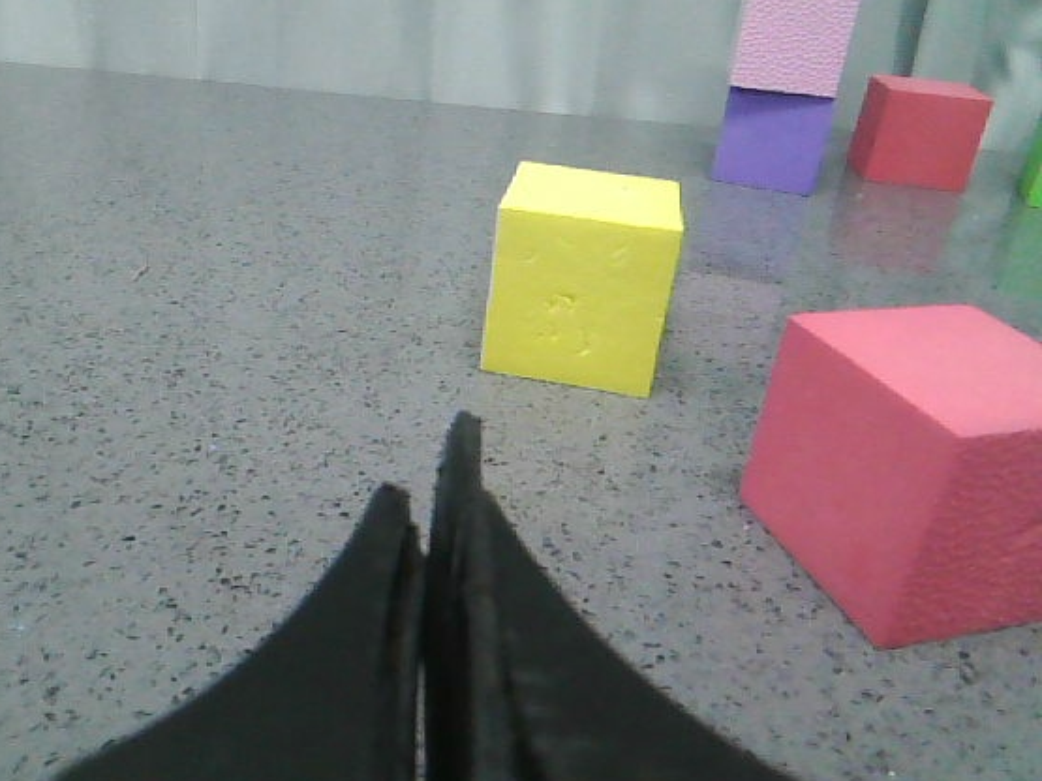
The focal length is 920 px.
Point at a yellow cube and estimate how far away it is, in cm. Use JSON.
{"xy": [588, 241], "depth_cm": 30.1}
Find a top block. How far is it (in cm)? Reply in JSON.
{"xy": [798, 19], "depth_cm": 52.7}
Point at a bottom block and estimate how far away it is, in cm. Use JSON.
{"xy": [772, 143], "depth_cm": 56.3}
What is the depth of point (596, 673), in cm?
7.7
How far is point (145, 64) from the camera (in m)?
0.737
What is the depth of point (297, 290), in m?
0.381
